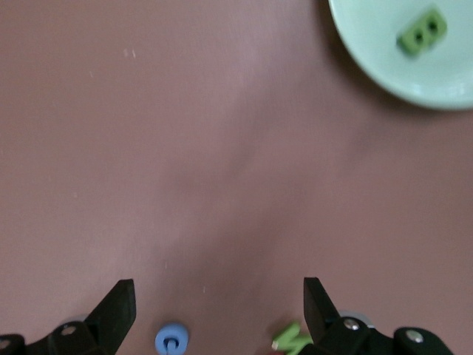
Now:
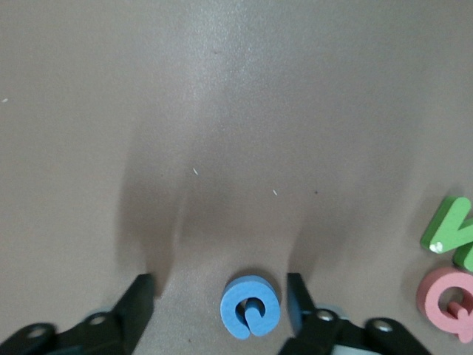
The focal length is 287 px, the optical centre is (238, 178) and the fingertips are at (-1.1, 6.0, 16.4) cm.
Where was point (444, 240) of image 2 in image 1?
[279, 345]
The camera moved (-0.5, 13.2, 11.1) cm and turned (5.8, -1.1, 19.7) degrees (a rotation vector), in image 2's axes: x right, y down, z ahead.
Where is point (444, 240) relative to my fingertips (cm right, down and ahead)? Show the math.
Same point in image 1: (279, 345)
Lens distortion: small
Without the rotation = (279, 345) rotated by (-5.8, 1.1, -19.7) degrees = (350, 360)
Disparity in y = 360 - 240 = 120 px
Pixels from centre = 360 - 178 = 182 px
Depth = (focal length × move down - pixels from centre × move ahead) / disparity = (287 × 13.2 - 182 × 11.1) / 120 = (3788.4 - 2020.2) / 120 = 1768.2 / 120 = 14.7 cm
Right of the camera ≈ 10.7 cm
Down from the camera ≈ 3.2 cm
Offset = (right, down, depth) - fingertips = (10.7, 3.2, 14.7) - (-1.1, 6.0, 16.4) = (11.8, -2.8, -1.7) cm
If I closed now, would that point be between the fingertips? no
